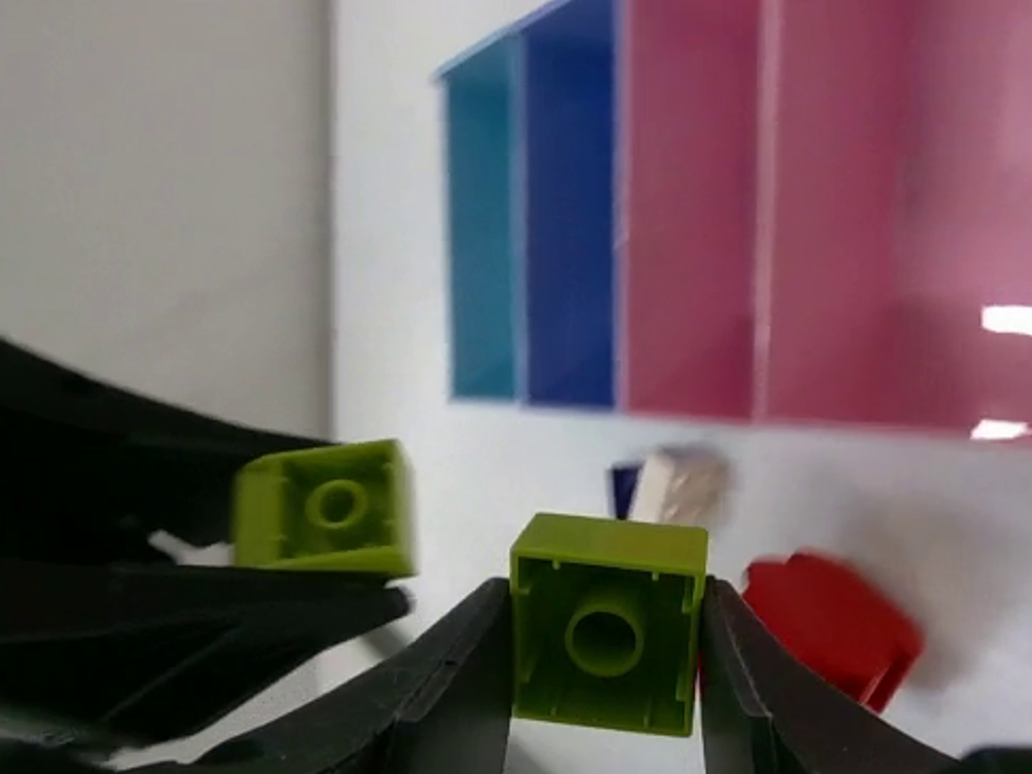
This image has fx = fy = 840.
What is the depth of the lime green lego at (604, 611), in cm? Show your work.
Real span ≈ 3.5 cm
Edge pixels: (594, 726), (612, 522)
Apparent span = √((612 - 594)² + (726 - 522)²) = 205 px
Distance from the camera = focal length × real span / apparent span = 840 × 3.5 / 205 = 14.3 cm
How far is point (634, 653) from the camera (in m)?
0.14
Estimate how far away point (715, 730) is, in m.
0.11
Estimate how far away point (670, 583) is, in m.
0.14
